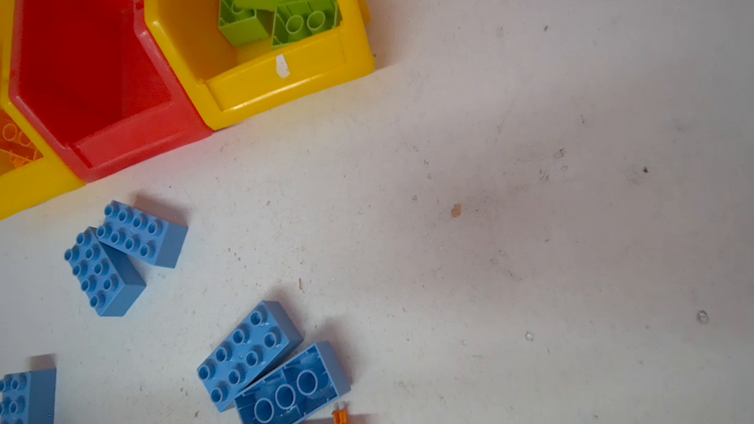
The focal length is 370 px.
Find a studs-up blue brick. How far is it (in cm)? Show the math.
Location: (265, 338)
Edge pixels: (206, 387), (288, 317)
Apparent size = sqrt((288 - 206)^2 + (387 - 317)^2) = 108 px
Actual size: about 6.7 cm
Depth = focal length * actual size / apparent size = 370 * 6.7 / 108 = 23.0 cm
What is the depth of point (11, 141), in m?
0.305
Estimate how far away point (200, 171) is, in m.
0.292
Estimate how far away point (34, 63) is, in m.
0.268
